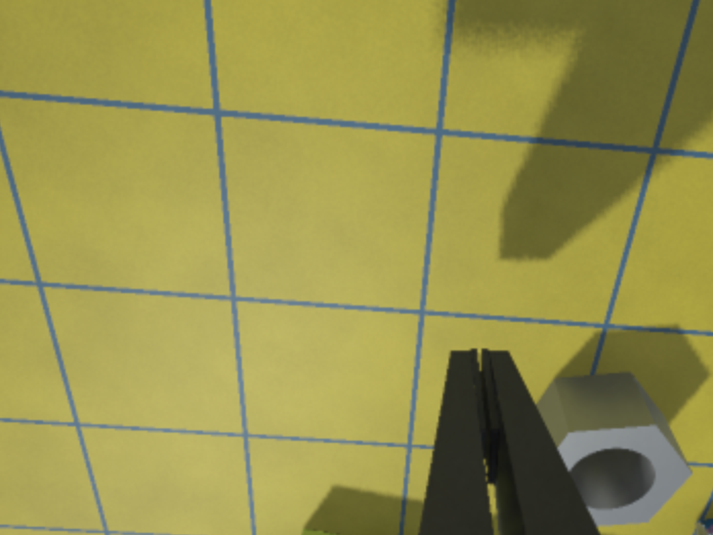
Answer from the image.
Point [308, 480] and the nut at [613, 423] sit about 0.101 m from each other.
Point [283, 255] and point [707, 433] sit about 0.140 m from each other.
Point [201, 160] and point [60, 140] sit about 0.033 m from each other.
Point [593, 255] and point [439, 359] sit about 0.053 m from each other.
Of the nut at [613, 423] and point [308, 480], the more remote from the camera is point [308, 480].
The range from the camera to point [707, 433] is 0.160 m.
